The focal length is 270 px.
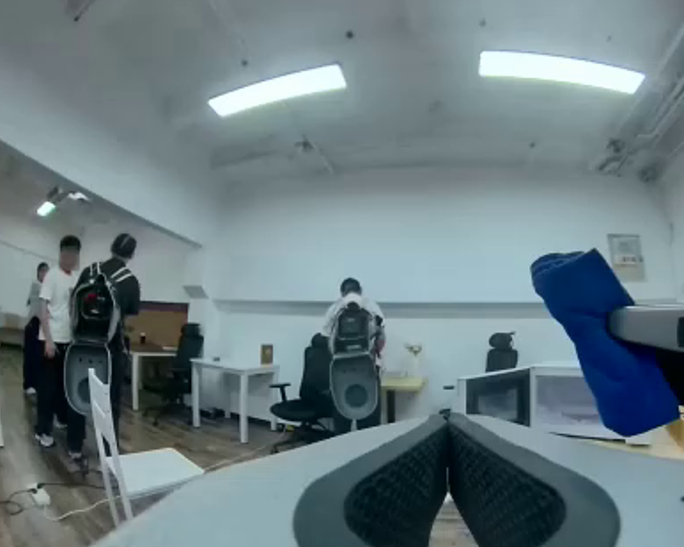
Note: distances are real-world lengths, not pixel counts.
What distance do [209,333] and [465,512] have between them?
4.042 meters

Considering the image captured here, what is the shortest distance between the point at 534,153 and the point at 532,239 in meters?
0.950

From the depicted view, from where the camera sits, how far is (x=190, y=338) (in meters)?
3.426

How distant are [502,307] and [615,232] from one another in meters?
1.571

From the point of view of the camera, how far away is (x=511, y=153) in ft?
7.638

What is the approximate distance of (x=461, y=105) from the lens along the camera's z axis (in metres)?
2.122

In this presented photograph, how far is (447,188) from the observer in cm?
272.0

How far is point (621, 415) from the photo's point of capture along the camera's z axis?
0.098 metres

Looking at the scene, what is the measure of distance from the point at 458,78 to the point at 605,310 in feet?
8.492

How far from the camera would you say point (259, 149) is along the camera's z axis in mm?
3385

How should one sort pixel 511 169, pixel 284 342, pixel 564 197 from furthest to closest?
1. pixel 284 342
2. pixel 511 169
3. pixel 564 197

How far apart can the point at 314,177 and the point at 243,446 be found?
312.5 cm

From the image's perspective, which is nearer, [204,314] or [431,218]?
[431,218]

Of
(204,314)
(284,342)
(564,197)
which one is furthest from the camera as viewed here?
(204,314)

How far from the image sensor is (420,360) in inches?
99.04

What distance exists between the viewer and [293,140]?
3113 mm

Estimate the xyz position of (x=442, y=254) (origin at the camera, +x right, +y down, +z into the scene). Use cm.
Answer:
(100.1, -20.7, 258.5)

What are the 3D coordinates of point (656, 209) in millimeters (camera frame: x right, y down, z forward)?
(3446, -821, 1626)

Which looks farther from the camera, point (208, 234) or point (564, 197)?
point (208, 234)

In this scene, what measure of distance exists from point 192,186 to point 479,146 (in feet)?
11.524

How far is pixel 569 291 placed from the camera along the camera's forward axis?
0.137 metres

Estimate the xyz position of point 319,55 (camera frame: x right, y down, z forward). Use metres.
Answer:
(-0.318, -1.875, 2.063)

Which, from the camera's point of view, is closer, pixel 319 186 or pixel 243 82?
pixel 243 82
